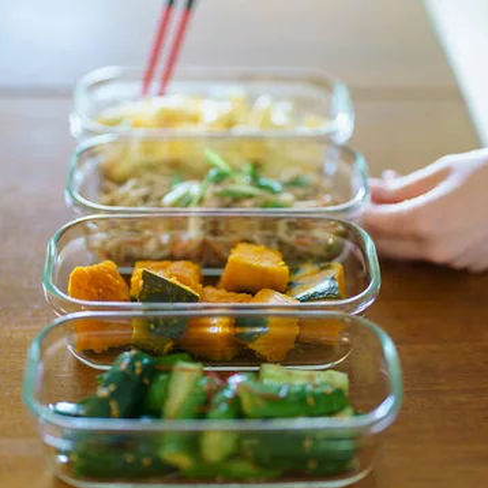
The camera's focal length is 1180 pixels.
What would you say the width of the orange pumpkin chunk @ (100, 291) is in cm? A rough figure will do. 3 centimetres
If I'm looking through this camera, how far away is the glass food container @ (195, 435) in cm? A rough figure will do. 55 centimetres
In the actual world, the green vegetable piece @ (300, 451) is how far from the glass food container @ (195, 435) in cm? A rough figure will do. 5 centimetres
